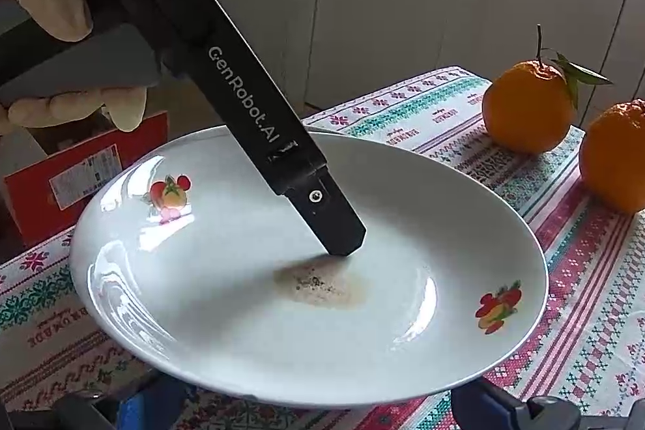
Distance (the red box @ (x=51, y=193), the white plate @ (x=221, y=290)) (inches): 27
